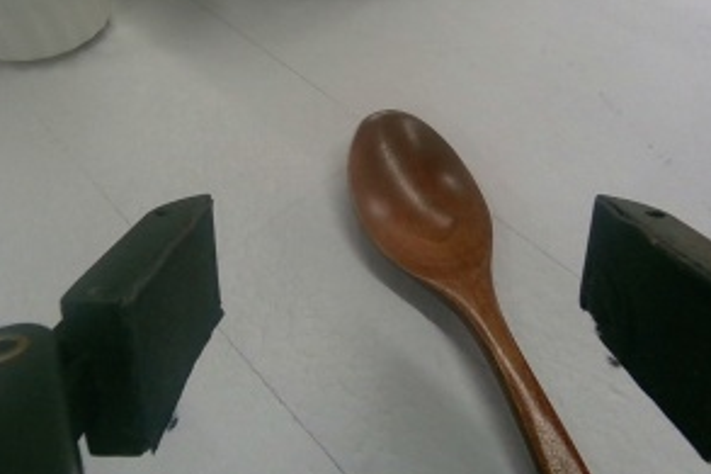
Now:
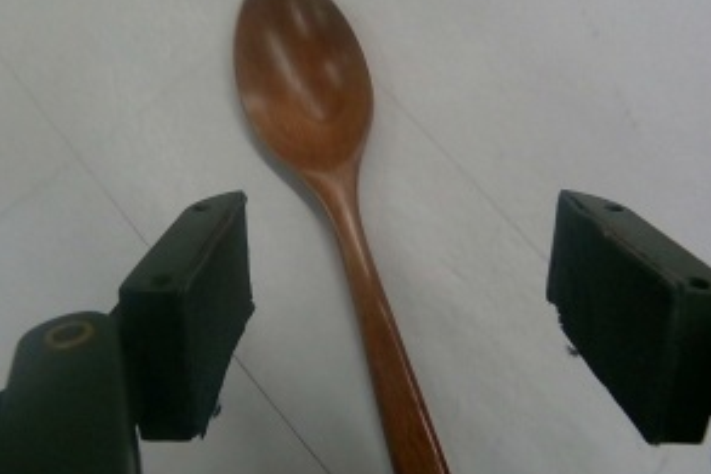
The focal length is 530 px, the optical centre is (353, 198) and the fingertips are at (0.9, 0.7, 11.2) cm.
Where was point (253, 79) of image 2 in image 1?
[371, 193]
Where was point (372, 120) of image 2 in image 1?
[492, 231]
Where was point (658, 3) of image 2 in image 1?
out of view
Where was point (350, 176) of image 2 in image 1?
[484, 281]
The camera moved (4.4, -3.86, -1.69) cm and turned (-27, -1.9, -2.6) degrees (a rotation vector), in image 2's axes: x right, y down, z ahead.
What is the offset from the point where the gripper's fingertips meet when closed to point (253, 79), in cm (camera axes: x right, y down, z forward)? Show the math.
Same point in image 1: (371, 193)
Lens distortion: small
With the camera's turn undone = (371, 193) rotated by (27, 1.9, 2.6) degrees = (399, -77)
Parallax in y = -77 − 79 = -156 px
Pixels from centre = -77 − 198 = -275 px
Depth = (focal length × move down − pixels from centre × move ahead) ÷ parallax = (530 × (-3.86) − (-275) × (-1.69)) ÷ (-156) = (-2045.8 − 464.75) ÷ (-156) = -2510.55 ÷ (-156) = 16.1 cm
Right of the camera = (x − centre x) × depth ÷ focal length = (253 − 353) × 16.1 ÷ 530 = -3.0 cm
Down from the camera = (y − centre y) × depth ÷ focal length = (79 − 198) × 16.1 ÷ 530 = -3.6 cm
From the fingertips = (right, down, depth) − fingertips = (-3.0, -3.6, 16.1) − (0.9, 0.7, 11.2) = (-3.9, -4.3, 4.9) cm
Would the fingertips close on that exact spot? no
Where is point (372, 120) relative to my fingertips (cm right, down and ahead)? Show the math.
Same point in image 1: (492, 231)
Lens distortion: small
With the camera's turn undone = (492, 231) rotated by (27, 1.9, 2.6) degrees = (528, -25)
Parallax in x = 528 − 372 = 156 px
Pixels from centre = 528 − 353 = 175 px
Depth = (focal length × move right − pixels from centre × move ahead) ÷ parallax = (530 × 4.4 − 175 × (-1.69)) ÷ 156 = (2332 − (-295.75)) ÷ 156 = 2627.75 ÷ 156 = 16.8 cm
Right of the camera = (x − centre x) × depth ÷ focal length = (372 − 353) × 16.8 ÷ 530 = 0.6 cm
Down from the camera = (y − centre y) × depth ÷ focal length = (120 − 198) × 16.8 ÷ 530 = -2.5 cm
From the fingertips = (right, down, depth) − fingertips = (0.6, -2.5, 16.8) − (0.9, 0.7, 11.2) = (-0.3, -3.2, 5.6) cm
Would the fingertips close on that exact spot? no
